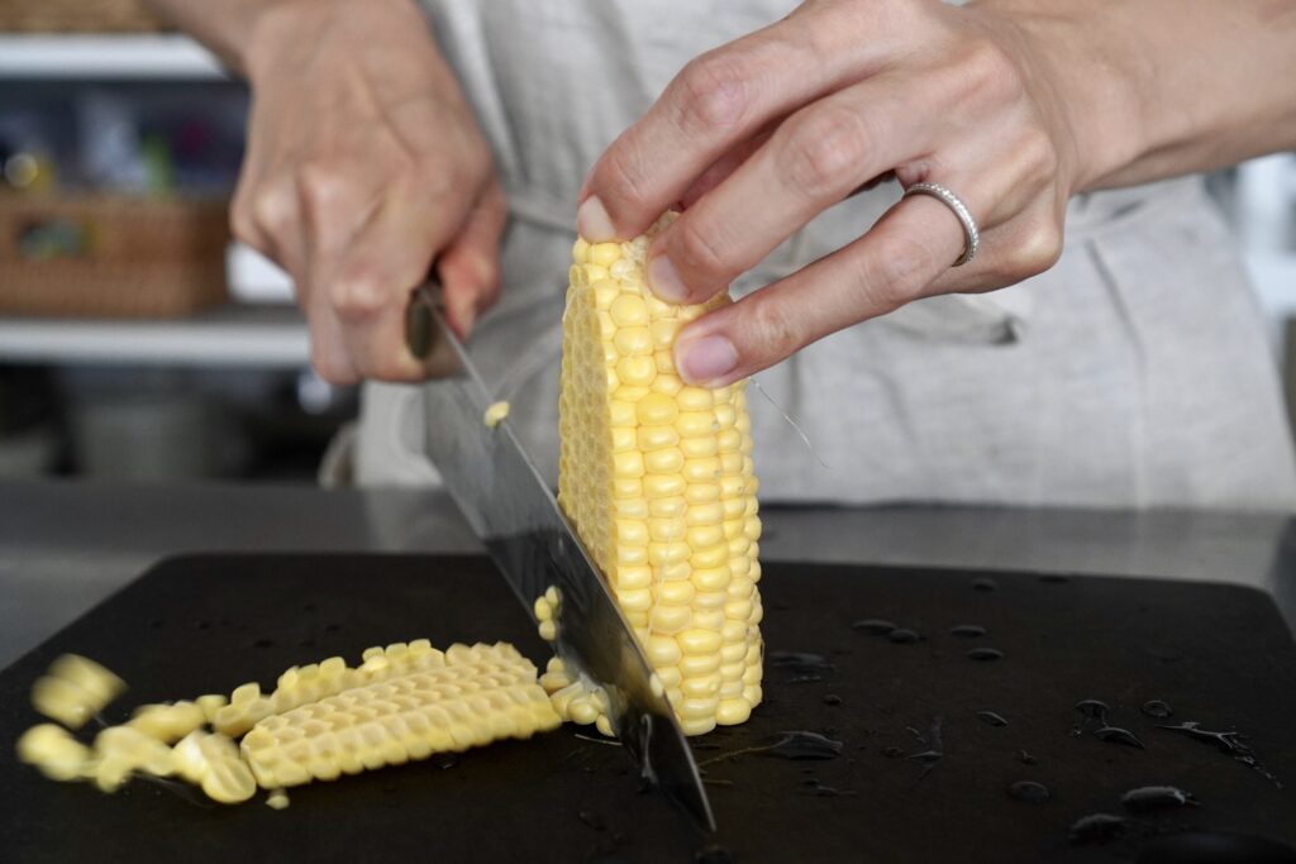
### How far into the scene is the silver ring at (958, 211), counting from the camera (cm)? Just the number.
44.4

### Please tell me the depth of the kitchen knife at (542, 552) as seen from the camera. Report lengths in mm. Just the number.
507

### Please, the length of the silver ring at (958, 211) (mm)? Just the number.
18

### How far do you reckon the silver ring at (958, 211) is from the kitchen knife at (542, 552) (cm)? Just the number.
13.5

